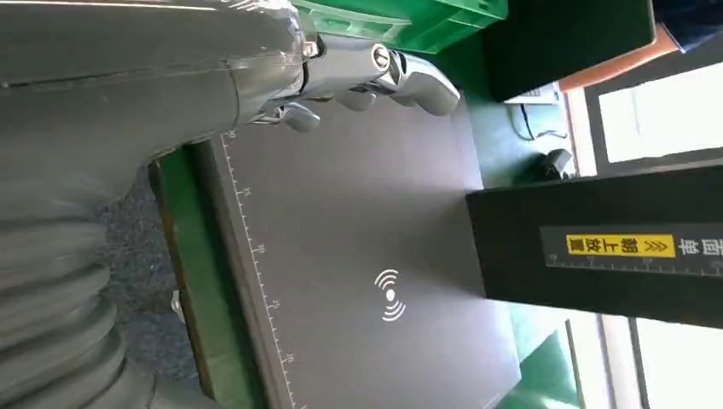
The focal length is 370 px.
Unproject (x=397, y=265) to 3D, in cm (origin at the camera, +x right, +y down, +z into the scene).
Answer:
(3.2, 6.3, 38.8)

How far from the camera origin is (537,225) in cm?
41.4

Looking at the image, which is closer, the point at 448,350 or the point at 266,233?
the point at 266,233

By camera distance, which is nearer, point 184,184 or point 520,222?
point 184,184

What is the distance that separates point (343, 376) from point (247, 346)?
0.297 feet

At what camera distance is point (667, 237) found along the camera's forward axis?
1.065ft

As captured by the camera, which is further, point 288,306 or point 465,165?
point 465,165

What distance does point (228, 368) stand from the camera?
11.67 inches

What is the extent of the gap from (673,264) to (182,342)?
37.50 inches

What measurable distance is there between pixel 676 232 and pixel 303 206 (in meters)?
0.331

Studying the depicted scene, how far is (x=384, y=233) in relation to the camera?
0.381 metres

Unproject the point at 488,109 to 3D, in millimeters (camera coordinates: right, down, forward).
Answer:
(189, -153, 574)

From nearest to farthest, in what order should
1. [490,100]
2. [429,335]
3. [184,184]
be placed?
[184,184], [429,335], [490,100]

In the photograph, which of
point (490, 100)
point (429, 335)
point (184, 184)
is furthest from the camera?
point (490, 100)

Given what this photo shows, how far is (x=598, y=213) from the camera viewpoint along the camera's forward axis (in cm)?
36.3

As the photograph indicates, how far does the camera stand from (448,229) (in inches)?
17.64

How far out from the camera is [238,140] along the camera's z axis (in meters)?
0.293

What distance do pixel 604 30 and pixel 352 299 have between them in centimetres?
40.1

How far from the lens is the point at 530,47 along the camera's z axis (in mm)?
502

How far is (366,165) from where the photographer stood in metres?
0.376

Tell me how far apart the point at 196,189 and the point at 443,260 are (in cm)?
28.1

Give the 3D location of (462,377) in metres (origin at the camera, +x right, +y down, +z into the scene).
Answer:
(0.113, 0.205, 0.434)

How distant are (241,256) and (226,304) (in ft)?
0.158
